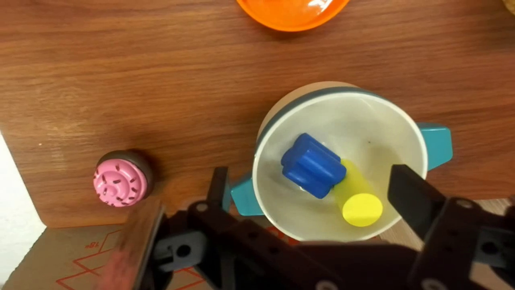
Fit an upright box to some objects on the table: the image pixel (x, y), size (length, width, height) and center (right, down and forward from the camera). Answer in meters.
pink toy cupcake: [122, 178], [0.042, 0.039, 0.050], [-0.110, 0.022, 0.253] m

